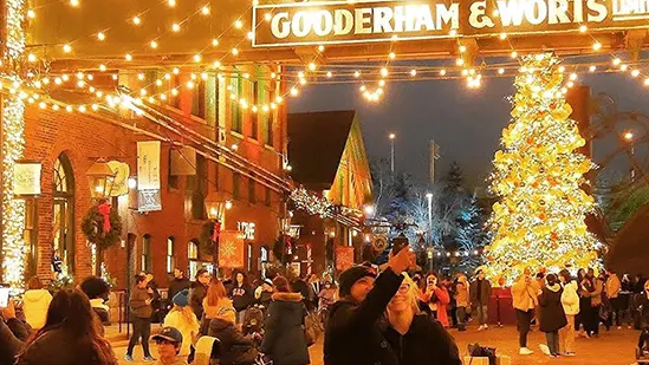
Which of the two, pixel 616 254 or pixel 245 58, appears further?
pixel 616 254

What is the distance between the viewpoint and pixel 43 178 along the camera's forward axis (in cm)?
2235

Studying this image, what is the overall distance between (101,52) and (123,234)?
264 inches

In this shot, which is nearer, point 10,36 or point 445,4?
point 445,4

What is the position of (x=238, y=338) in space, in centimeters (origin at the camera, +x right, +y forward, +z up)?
(-108, 1365, -195)

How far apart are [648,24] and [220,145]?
65.4ft

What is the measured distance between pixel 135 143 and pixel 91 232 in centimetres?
449

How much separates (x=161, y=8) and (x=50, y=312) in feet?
48.1

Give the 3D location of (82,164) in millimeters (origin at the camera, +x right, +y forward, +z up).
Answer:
(-5340, 24186, 390)

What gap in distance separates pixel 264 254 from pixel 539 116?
1314 centimetres

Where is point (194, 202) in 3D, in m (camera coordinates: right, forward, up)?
(-3.85, 32.48, -0.60)

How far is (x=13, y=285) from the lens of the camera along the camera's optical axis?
2104 centimetres

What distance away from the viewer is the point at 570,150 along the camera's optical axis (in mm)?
34016

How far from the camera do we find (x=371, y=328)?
546cm

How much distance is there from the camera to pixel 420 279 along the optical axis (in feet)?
83.4

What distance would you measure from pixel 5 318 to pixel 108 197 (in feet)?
50.2

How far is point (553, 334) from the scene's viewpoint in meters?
20.3

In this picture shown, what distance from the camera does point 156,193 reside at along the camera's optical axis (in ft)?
87.2

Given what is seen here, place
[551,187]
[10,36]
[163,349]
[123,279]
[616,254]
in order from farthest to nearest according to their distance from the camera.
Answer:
[616,254]
[551,187]
[123,279]
[10,36]
[163,349]

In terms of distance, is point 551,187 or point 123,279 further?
point 551,187

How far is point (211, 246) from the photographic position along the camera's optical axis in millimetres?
32210

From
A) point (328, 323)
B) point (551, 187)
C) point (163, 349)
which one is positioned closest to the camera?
point (328, 323)

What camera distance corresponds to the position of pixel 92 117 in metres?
24.6
